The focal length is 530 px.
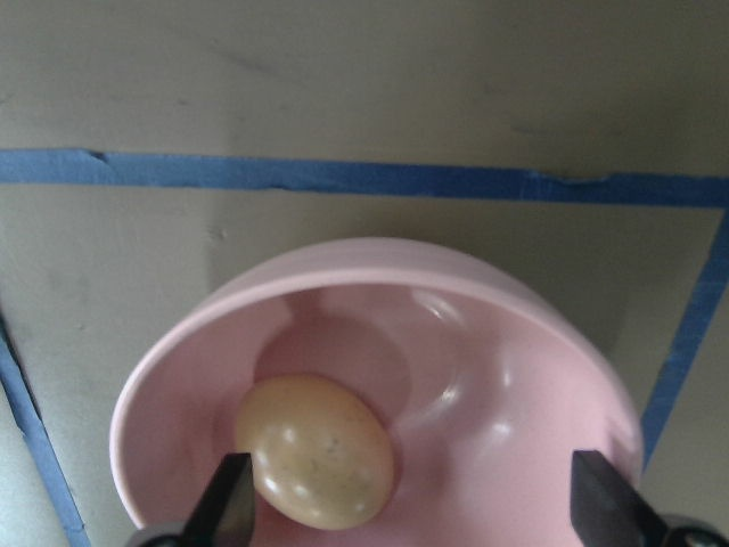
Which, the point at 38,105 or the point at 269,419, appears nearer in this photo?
the point at 38,105

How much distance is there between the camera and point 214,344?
15.2 cm

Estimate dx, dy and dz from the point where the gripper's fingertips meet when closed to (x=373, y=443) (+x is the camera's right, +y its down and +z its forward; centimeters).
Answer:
(-1.1, -0.3, 1.1)

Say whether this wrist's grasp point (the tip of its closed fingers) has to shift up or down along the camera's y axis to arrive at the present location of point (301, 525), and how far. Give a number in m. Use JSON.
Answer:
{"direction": "down", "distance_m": 0.027}

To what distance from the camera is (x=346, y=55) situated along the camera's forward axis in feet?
0.441

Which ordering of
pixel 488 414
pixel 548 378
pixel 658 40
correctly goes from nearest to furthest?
pixel 658 40 < pixel 548 378 < pixel 488 414

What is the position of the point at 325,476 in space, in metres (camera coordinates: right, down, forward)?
(-0.014, 0.063, 0.164)

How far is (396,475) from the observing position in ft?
0.618

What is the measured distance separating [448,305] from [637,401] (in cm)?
8.9

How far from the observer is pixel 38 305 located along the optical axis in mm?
176

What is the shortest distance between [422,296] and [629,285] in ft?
0.220

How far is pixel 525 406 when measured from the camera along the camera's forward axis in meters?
0.163

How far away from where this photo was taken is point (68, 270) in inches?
6.65

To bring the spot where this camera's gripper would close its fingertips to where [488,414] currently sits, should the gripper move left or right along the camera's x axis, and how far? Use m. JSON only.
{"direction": "right", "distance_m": 0.028}

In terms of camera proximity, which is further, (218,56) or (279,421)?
(279,421)

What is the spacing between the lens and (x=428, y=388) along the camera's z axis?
17.8 cm

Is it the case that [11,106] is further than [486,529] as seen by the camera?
No

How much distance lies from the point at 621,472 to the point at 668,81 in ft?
0.330

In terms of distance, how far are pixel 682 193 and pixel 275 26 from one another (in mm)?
121

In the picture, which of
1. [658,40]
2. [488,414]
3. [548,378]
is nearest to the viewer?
[658,40]

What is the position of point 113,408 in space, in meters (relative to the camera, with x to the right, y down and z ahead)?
(-0.097, 0.052, 0.200)

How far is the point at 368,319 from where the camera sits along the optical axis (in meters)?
0.164

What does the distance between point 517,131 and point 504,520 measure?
120mm

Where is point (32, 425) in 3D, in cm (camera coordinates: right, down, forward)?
(-13.2, 6.0, 20.5)

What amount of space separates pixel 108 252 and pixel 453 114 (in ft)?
0.371

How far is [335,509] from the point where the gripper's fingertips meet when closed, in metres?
0.029

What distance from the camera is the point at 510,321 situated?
0.497 feet
